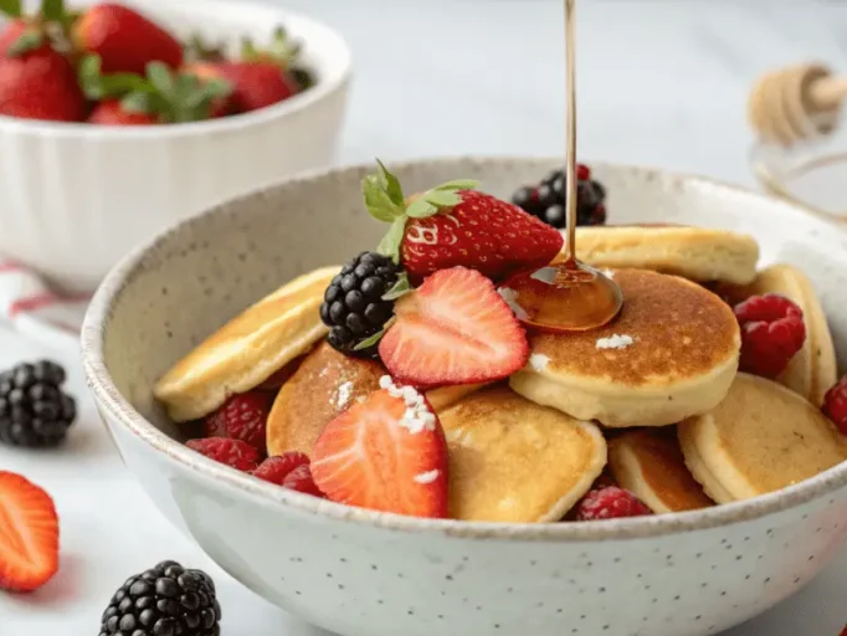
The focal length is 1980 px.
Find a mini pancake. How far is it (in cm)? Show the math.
Position in the image: (638, 357)
Endpoints: (517, 391), (735, 328)
Span in the image = sqrt((735 - 517)**2 + (391 - 328)**2) = 227 px
Actual span ~ 4.8 cm
Depth = focal length * actual span / span in the image = 1980 * 4.8 / 227 = 41.9 cm
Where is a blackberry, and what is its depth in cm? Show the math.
Position in the image: (360, 303)
Endpoints: (342, 350), (381, 255)
Span in the image = sqrt((381 - 342)**2 + (350 - 255)**2) = 103 px
Actual span ~ 2.3 cm
Depth = focal length * actual span / span in the image = 1980 * 2.3 / 103 = 44.2 cm
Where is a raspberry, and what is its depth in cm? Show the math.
Position in the image: (769, 333)
Endpoints: (765, 377), (773, 295)
Span in the image = sqrt((773 - 765)**2 + (377 - 295)**2) = 82 px
Actual span ~ 1.9 cm
Depth = focal length * actual span / span in the image = 1980 * 1.9 / 82 = 45.9 cm
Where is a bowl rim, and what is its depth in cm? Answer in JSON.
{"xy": [513, 531], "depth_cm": 36.8}
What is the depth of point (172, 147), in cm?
56.2
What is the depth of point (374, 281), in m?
0.430
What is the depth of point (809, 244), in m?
0.505
